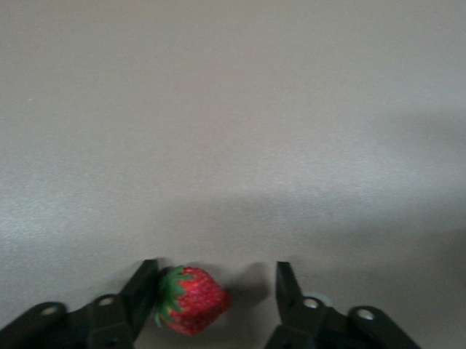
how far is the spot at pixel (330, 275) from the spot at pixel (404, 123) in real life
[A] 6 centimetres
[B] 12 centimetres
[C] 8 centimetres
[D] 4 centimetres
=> B
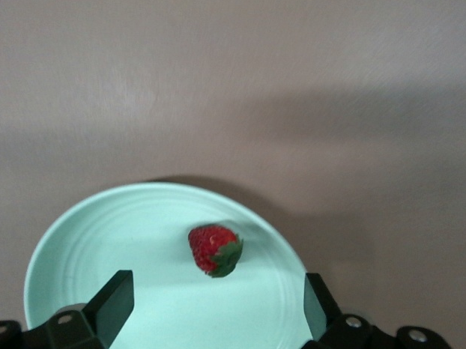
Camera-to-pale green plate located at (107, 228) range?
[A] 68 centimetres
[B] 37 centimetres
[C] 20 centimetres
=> C
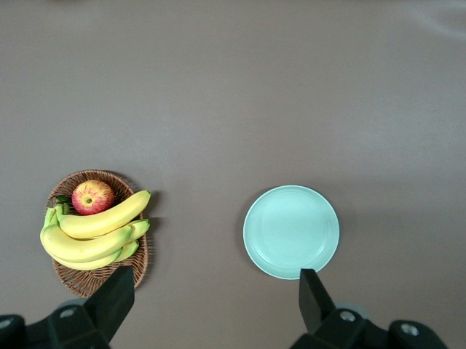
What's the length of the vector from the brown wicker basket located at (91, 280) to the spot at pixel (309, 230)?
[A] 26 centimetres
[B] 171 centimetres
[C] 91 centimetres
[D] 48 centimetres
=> D
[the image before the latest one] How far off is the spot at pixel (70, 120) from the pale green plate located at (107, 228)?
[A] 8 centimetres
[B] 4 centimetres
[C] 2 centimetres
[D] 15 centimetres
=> A
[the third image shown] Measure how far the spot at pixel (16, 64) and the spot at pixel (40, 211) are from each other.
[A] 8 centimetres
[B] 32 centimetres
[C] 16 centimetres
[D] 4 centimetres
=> B
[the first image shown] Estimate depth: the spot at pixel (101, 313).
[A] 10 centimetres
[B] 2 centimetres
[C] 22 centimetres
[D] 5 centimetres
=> A
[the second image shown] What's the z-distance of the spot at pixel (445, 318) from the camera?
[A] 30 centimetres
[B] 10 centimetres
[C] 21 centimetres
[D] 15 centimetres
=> C
